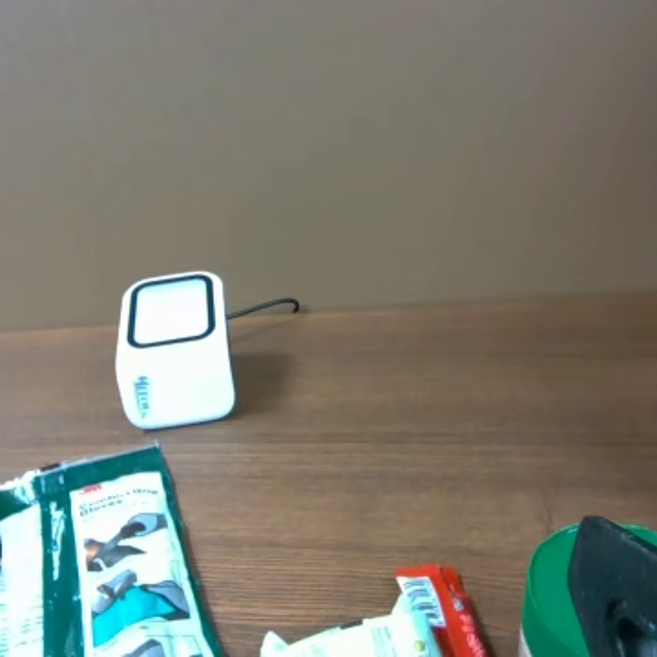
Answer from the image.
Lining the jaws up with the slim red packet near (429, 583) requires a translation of 72mm right and 167mm down.
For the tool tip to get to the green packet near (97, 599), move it 99mm left, 186mm down and 149mm forward.
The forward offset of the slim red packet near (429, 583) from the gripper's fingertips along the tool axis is 144mm.
